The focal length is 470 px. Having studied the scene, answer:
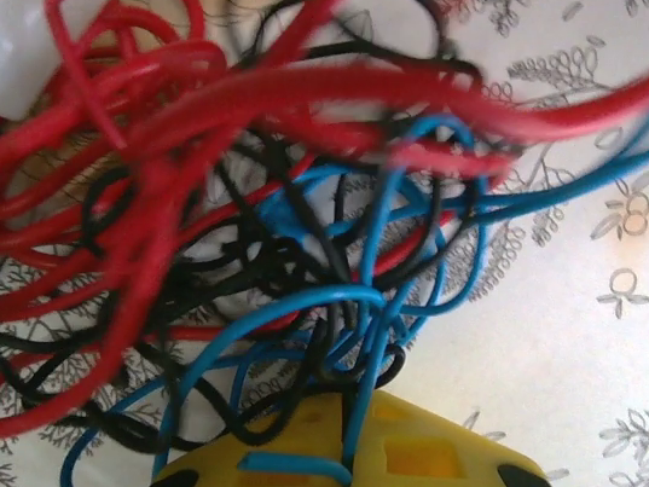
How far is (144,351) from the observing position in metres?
0.09

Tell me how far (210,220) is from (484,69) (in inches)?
2.47

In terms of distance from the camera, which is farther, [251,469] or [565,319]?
[565,319]

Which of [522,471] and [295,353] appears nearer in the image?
[522,471]

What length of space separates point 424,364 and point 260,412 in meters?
0.04

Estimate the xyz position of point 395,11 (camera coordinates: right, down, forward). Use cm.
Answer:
(1.4, -4.7, 9.4)

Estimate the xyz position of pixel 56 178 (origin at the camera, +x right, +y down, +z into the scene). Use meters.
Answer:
(-0.047, -0.011, 0.084)

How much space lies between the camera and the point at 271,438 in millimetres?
73

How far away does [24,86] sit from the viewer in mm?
67

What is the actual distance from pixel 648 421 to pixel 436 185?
0.07 m

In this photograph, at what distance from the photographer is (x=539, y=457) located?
0.324ft

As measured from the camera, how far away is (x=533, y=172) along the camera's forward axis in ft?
0.32

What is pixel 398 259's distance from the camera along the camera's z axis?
9.4 centimetres

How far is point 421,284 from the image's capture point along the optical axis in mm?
96

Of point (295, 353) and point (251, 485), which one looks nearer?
point (251, 485)

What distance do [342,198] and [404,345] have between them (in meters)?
0.03

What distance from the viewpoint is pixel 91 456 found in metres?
0.10

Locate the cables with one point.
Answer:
(309,243)
